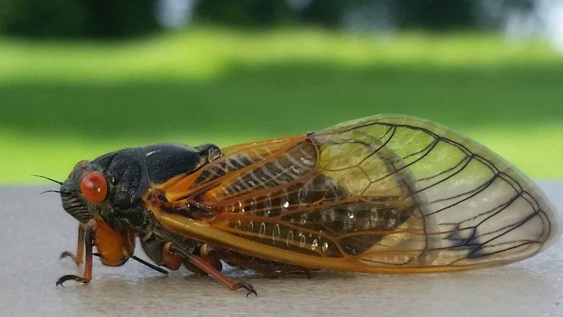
The actual length of the cicada at (309, 202) is close to 38 mm.
The cicada at (309, 202) has a width of 10 mm.
The distance between the camera and the cicada at (309, 202) comes out to 86 mm.
